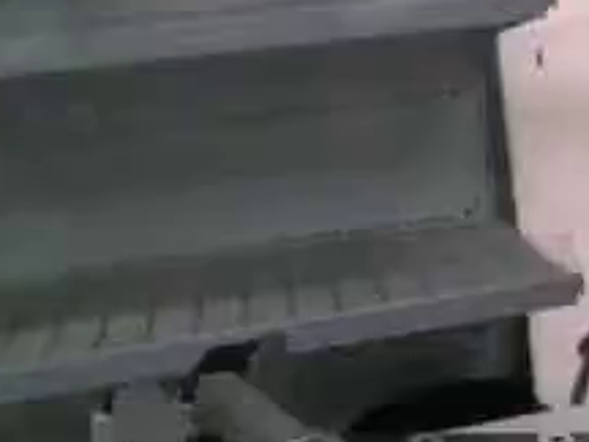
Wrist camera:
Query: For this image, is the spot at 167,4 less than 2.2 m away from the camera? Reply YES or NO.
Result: YES
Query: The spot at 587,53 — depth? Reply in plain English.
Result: Approximately 1.46 m.
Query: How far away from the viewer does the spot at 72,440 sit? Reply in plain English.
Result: Somewhere near 1.43 m.
